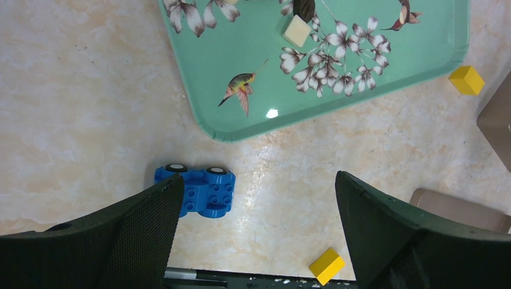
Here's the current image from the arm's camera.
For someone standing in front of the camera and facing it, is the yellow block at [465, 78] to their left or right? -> left
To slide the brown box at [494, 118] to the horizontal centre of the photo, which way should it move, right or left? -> left
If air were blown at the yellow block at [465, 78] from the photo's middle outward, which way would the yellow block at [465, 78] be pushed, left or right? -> right
